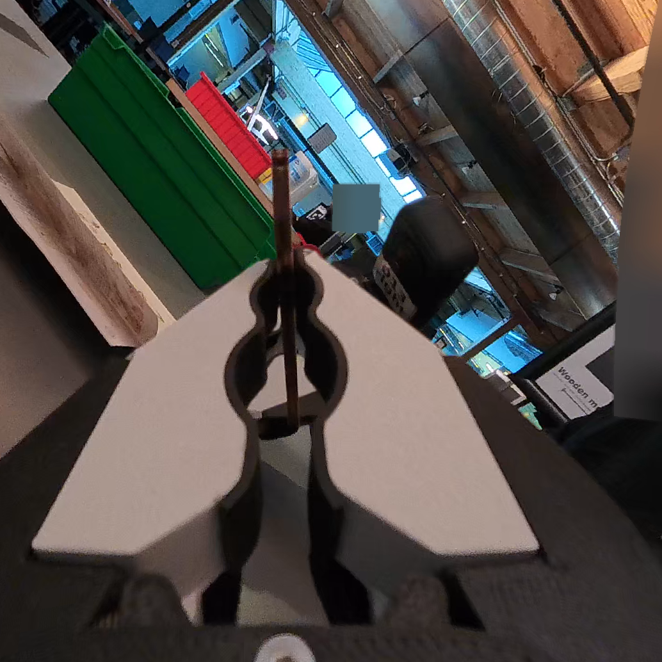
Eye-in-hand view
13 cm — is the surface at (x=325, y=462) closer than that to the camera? yes
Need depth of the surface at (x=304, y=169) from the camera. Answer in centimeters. It's about 189.1 cm away.
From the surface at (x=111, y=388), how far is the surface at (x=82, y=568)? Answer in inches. It comes to 1.3 in.
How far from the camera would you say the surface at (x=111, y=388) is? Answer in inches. Approximately 3.4 in.
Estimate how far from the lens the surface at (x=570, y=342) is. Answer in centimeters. Maybe 79.6 cm.
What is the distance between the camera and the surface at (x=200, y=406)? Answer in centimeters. 8.3 cm or so.
